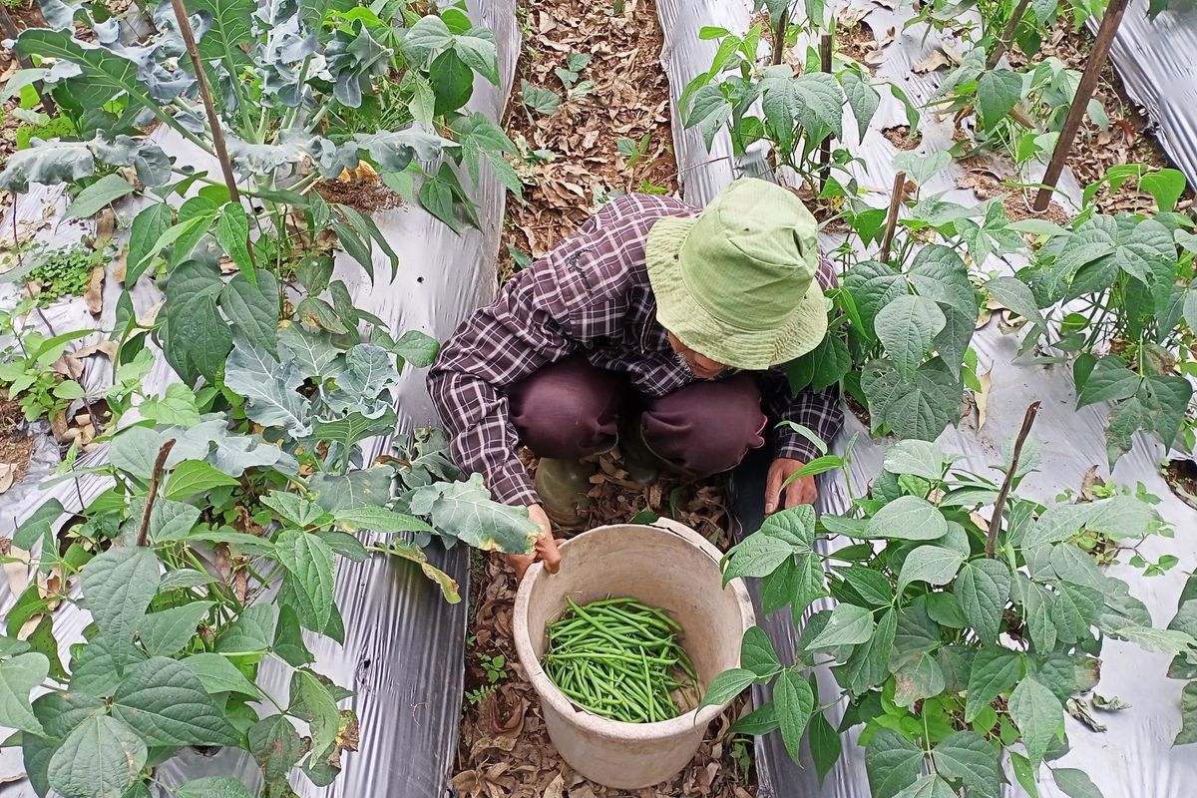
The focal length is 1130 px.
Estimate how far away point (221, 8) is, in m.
1.792
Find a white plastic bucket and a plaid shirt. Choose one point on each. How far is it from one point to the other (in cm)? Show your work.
White plastic bucket: at (654, 584), depth ≈ 217.9 cm
Plaid shirt: at (591, 324), depth ≈ 200.7 cm
Gap in the image plane ≈ 50.6 cm
Depth gap = 217.9 - 200.7 = 17.2 cm
Distance = √(gap in the image plane² + depth gap²) = √(50.6² + 17.2²) = 53.4 cm
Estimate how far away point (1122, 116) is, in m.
2.712
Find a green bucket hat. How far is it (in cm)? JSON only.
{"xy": [741, 277], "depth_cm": 172.6}
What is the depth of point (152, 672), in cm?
139.2
